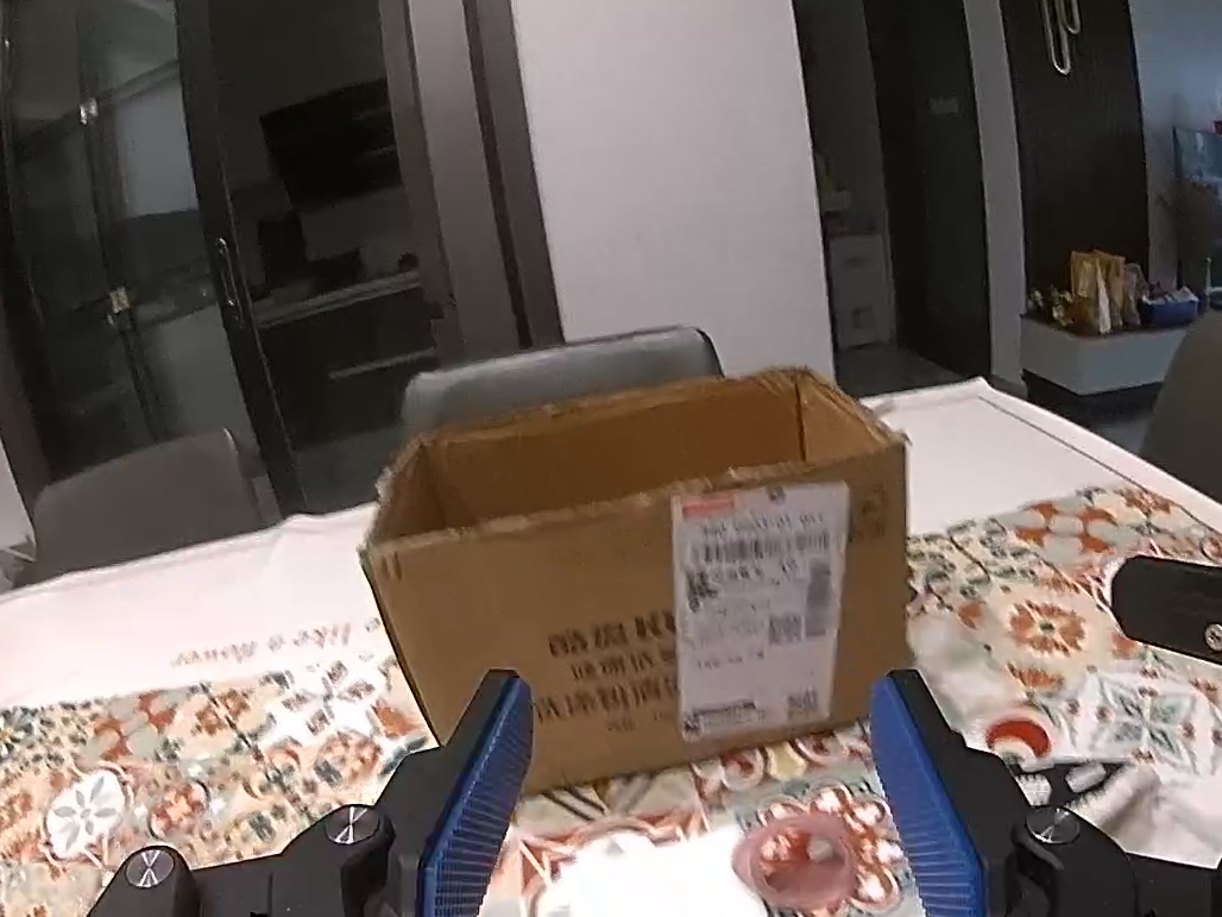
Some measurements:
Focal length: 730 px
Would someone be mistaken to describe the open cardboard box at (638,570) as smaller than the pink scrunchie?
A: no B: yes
B
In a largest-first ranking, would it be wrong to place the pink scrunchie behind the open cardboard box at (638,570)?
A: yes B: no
B
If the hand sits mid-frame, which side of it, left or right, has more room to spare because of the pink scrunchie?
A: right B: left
B
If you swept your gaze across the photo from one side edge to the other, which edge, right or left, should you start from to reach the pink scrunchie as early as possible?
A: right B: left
A
